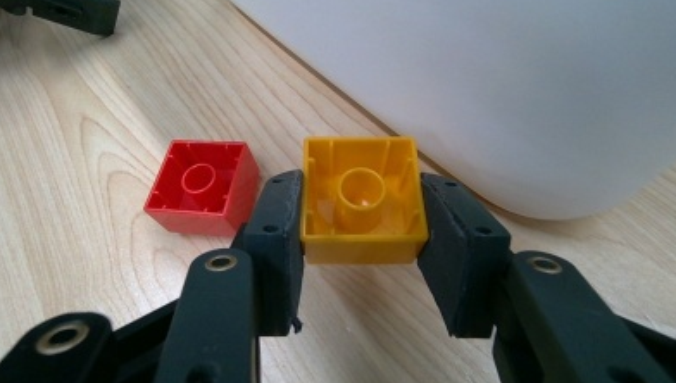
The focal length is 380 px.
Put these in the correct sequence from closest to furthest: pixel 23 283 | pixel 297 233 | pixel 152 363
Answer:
pixel 152 363 < pixel 297 233 < pixel 23 283

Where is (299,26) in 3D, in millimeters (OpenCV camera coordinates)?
(-16, -70, 158)

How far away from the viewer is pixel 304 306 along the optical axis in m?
0.131

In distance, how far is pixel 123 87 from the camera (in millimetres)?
202

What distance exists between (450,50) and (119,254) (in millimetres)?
143

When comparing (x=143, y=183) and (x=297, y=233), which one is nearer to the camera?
(x=297, y=233)

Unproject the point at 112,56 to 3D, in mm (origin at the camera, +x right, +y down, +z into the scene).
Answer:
(-133, -80, 217)

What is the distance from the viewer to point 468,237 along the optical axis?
75 millimetres

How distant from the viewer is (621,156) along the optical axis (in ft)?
0.294

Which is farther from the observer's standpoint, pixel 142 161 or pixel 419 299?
pixel 142 161

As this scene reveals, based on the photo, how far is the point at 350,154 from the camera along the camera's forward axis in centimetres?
10.9

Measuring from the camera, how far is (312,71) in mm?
191

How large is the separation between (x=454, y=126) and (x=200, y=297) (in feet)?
0.290

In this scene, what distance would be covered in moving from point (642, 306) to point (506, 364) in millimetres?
81

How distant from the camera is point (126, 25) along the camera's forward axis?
0.232m

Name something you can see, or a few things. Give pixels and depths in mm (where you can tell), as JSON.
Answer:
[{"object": "yellow block", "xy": [361, 200]}, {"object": "white bin", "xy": [500, 80], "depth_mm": 90}, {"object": "table", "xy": [69, 140], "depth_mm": 185}]

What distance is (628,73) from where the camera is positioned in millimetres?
70

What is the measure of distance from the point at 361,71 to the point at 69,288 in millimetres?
142
